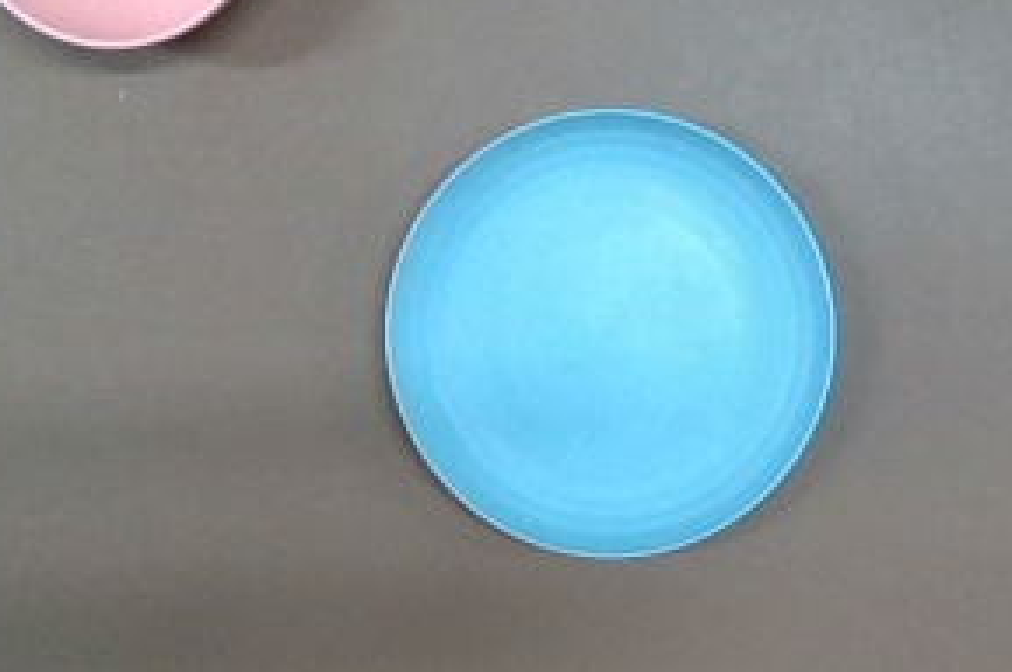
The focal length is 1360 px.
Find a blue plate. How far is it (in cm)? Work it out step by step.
Pixel: (611, 295)
Opposite edges: (386, 334), (835, 334)
Size in the image = 835 - 386 = 449 px
True size: about 20.3 cm
Depth = focal length * true size / size in the image = 1360 * 20.3 / 449 = 61.5 cm
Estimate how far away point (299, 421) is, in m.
0.63
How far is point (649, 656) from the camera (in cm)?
64.5
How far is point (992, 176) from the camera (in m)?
0.61
